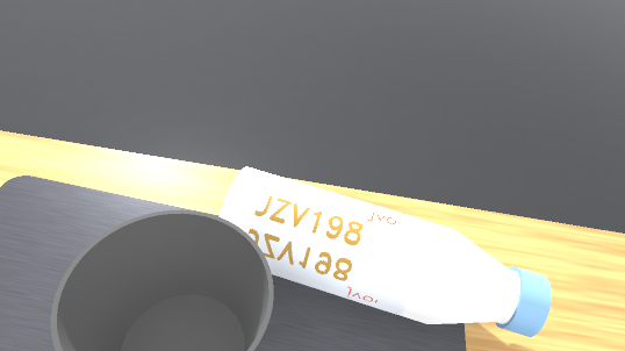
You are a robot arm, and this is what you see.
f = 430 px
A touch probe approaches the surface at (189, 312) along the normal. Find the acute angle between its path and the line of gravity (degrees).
0 deg

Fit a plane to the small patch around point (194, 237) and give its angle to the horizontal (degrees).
81 deg

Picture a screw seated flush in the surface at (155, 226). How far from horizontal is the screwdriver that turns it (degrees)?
9 deg

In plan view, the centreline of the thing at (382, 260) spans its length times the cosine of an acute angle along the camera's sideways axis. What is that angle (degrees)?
16 deg

